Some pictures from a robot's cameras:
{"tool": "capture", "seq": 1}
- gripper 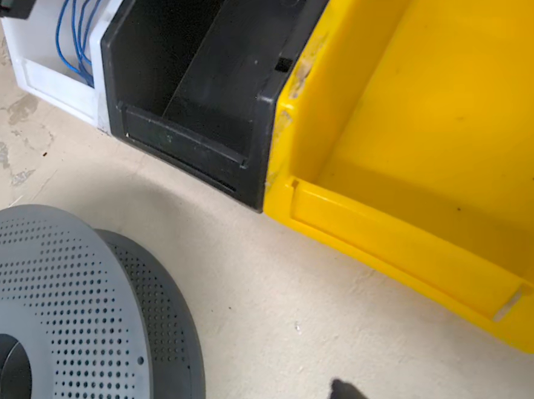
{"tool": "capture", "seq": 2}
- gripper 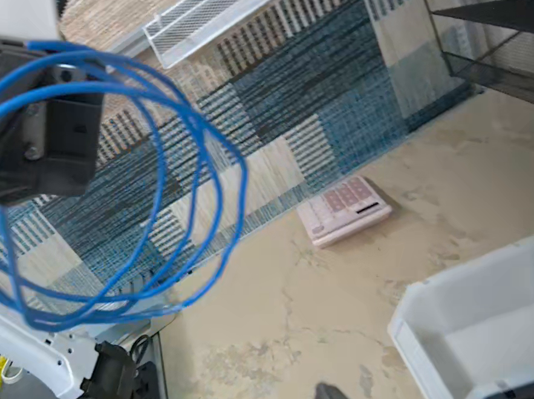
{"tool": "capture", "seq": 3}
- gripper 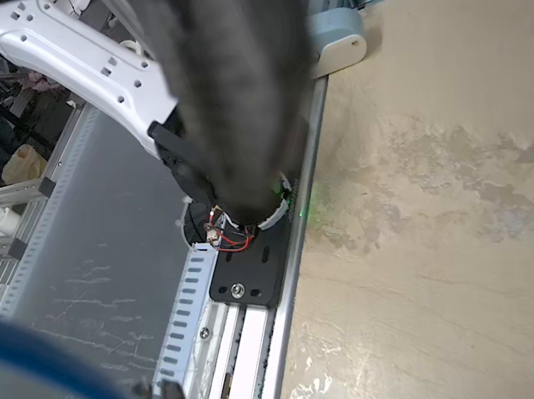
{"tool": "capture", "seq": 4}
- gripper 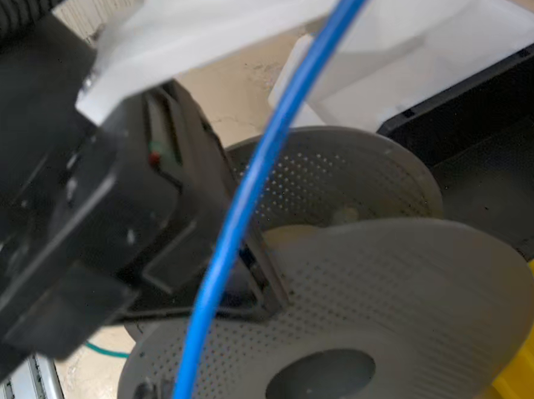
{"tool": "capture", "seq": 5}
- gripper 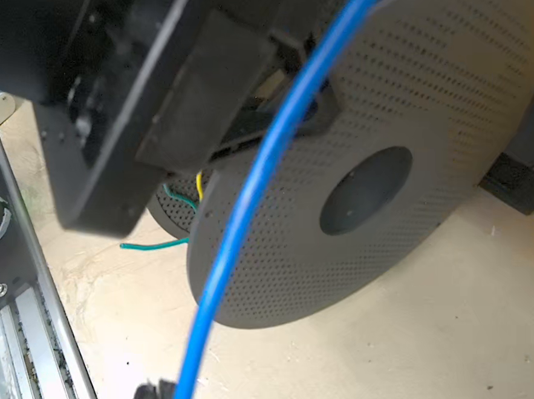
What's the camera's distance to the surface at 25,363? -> about 13.5 inches
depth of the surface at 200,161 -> about 2.9 inches
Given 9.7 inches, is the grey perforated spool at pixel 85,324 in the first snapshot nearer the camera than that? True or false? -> true
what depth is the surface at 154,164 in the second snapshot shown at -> about 29.3 inches
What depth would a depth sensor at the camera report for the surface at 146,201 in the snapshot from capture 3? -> about 20.9 inches
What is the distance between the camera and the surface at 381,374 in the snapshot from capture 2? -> about 20.8 inches
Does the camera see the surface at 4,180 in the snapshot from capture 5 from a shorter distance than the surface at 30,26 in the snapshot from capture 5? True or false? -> false
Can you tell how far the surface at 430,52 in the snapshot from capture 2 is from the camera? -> about 32.8 inches
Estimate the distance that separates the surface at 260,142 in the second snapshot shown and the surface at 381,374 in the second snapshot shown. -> about 16.5 inches
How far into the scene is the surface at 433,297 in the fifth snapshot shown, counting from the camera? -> about 12.9 inches
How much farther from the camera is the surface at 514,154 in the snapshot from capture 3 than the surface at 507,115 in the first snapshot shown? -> 4.1 inches
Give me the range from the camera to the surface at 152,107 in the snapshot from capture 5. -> about 2.5 inches
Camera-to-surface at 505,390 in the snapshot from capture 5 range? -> about 11.7 inches
